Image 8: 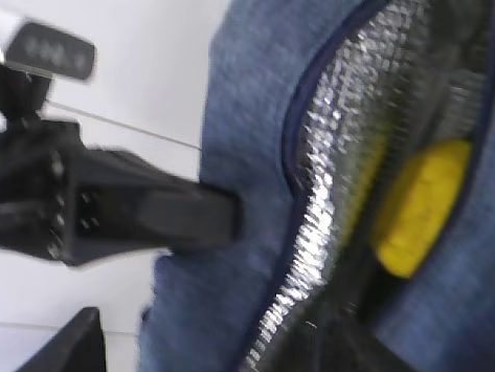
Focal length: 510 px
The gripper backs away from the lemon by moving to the left.
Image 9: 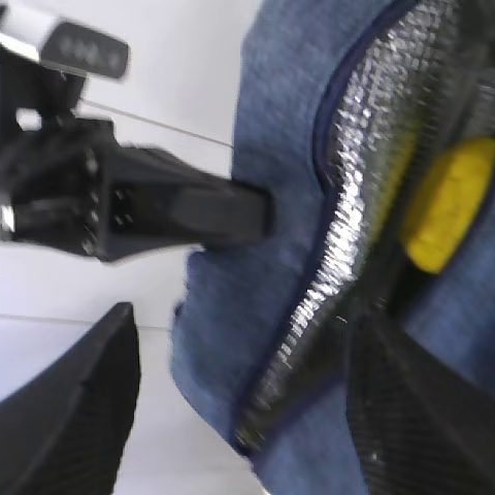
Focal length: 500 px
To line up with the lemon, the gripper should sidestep right.
